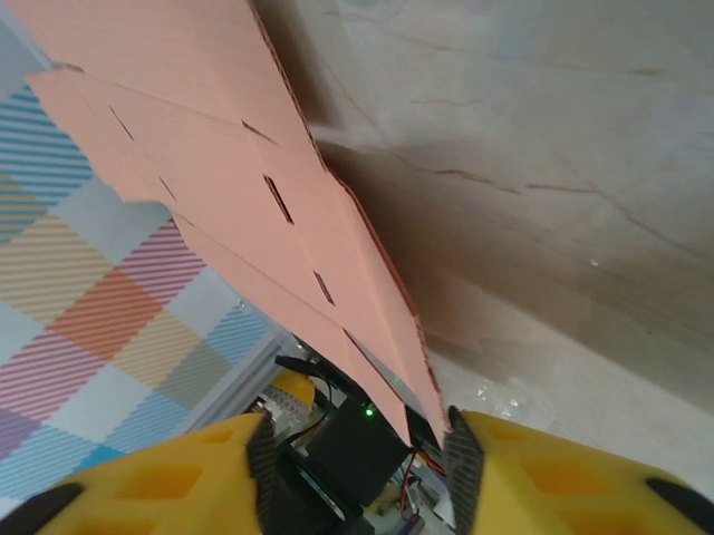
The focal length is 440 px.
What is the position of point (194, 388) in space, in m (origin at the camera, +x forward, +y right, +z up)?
(0.604, -0.217, -0.165)

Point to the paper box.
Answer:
(224, 168)

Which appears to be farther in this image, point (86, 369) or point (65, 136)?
point (86, 369)

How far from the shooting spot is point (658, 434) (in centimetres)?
8.9

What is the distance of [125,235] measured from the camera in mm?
455

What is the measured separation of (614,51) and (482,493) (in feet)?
0.195

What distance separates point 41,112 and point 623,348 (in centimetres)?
44.0

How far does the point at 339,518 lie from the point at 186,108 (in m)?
0.269

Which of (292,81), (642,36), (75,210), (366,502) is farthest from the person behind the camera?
(75,210)

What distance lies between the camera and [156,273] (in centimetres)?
49.8

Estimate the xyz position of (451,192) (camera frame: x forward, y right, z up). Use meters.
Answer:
(0.077, 0.017, 0.014)

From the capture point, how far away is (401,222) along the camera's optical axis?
100mm

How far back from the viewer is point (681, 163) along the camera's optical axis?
45 millimetres

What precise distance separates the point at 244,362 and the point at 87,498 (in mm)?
610

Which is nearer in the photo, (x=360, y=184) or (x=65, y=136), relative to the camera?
(x=360, y=184)

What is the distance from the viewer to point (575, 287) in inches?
2.85

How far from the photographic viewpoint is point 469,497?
7.2 cm

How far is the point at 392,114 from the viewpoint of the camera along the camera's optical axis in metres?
0.072
